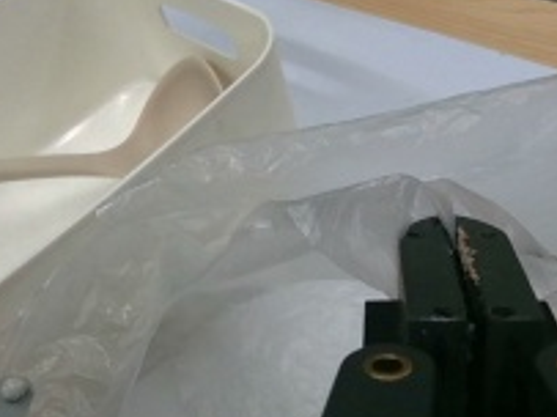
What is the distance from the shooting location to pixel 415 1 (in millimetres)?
470

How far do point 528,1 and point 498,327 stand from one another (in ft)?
1.424

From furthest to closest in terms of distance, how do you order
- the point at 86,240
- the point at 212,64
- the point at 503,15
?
the point at 503,15, the point at 212,64, the point at 86,240

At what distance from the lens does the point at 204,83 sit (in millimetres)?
362

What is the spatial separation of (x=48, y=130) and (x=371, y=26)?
23.3cm

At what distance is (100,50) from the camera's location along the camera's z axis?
0.427 meters

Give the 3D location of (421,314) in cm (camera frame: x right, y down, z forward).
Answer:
(1.8, 1.4, 7.5)

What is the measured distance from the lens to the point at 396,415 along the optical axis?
59mm

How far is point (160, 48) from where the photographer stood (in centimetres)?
41.2

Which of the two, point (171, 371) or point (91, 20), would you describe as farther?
point (91, 20)

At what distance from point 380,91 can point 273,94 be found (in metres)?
0.120

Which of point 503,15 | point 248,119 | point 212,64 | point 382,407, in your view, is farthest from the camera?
point 503,15

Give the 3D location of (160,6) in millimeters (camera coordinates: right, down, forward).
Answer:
(-68, -120, 375)

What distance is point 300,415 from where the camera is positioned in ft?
0.849

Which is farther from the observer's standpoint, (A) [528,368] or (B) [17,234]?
(B) [17,234]

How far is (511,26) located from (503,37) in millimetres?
14

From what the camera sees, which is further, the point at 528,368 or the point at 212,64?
the point at 212,64

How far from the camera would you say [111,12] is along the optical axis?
0.410 m

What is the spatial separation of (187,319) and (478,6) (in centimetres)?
32.1

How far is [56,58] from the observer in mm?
416

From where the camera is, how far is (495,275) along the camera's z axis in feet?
0.267

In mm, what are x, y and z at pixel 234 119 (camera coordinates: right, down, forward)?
(-18, -39, 272)
